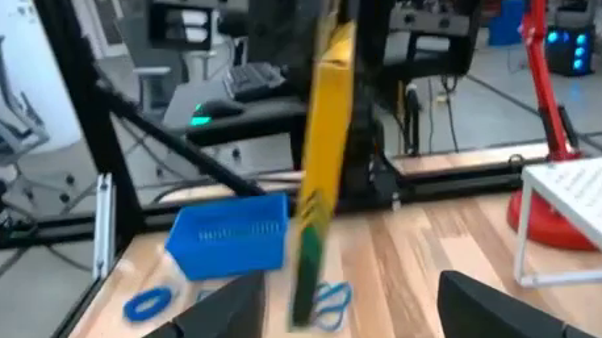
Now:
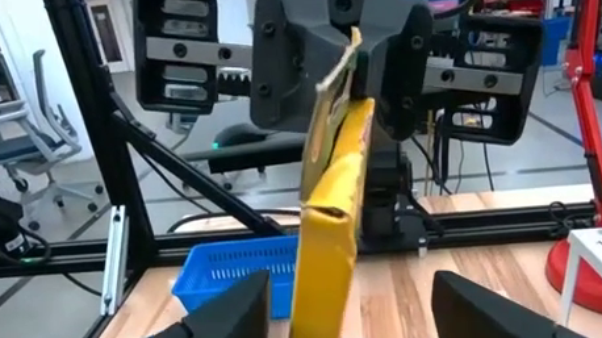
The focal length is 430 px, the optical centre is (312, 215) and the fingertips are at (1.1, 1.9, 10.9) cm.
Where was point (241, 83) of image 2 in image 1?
[236, 26]
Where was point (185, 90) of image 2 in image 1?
[187, 31]
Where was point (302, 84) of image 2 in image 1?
[295, 16]
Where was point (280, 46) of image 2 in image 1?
out of view
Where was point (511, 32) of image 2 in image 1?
out of view
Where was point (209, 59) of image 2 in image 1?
[209, 3]
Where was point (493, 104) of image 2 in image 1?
[447, 46]
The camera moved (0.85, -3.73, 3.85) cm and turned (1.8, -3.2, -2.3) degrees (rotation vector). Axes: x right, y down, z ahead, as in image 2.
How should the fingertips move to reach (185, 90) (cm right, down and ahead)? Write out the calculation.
In image 1: (187, 31)
Lens distortion: small
With the camera's turn undone = (187, 31) rotated by (-1.8, 3.2, 2.3) degrees = (221, 45)
Shift in y = 45 - 90 = -45 px
Pixels from centre = 45 - 215 = -170 px
Depth = (focal length * move down - pixels from centre * move ahead) / shift = (430 * (-3.73) - (-170) * 3.85) / (-45) = (-1603.9 - (-654.5)) / (-45) = -949.4 / (-45) = 21.1 cm
Right of the camera = (x - centre x) * depth / focal length = (185 - 312) * 21.1 / 430 = -6.2 cm
Down from the camera = (y - centre y) * depth / focal length = (90 - 215) * 21.1 / 430 = -6.1 cm
Offset = (right, down, depth) - fingertips = (-6.2, -6.1, 21.1) - (1.1, 1.9, 10.9) = (-7.3, -8.0, 10.2) cm
Between the fingers? no
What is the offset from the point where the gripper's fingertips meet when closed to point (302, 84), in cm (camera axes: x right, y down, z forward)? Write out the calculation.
In image 1: (295, 16)
Lens distortion: small
With the camera's turn undone = (295, 16) rotated by (-1.8, 3.2, 2.3) degrees = (327, 32)
Shift in y = 32 - 84 = -52 px
Pixels from centre = 32 - 215 = -183 px
Depth = (focal length * move down - pixels from centre * move ahead) / shift = (430 * (-3.73) - (-183) * 3.85) / (-52) = (-1603.9 - (-704.55)) / (-52) = -899.35 / (-52) = 17.3 cm
Right of the camera = (x - centre x) * depth / focal length = (302 - 312) * 17.3 / 430 = -0.4 cm
Down from the camera = (y - centre y) * depth / focal length = (84 - 215) * 17.3 / 430 = -5.3 cm
Offset = (right, down, depth) - fingertips = (-0.4, -5.3, 17.3) - (1.1, 1.9, 10.9) = (-1.5, -7.2, 6.4) cm
Between the fingers? no
